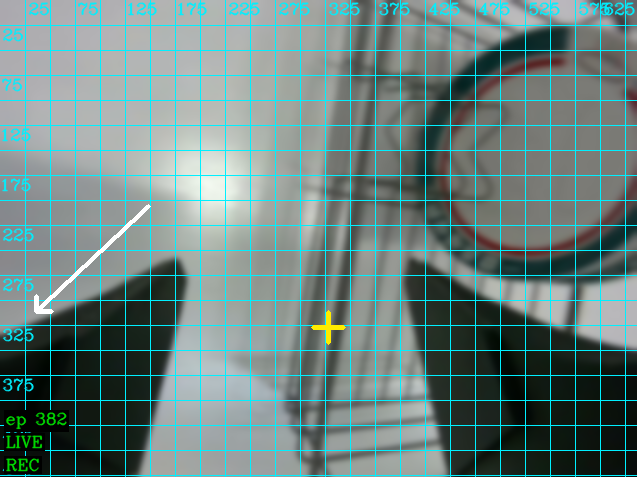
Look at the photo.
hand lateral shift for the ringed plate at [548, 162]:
Right by 19.3 centimeters
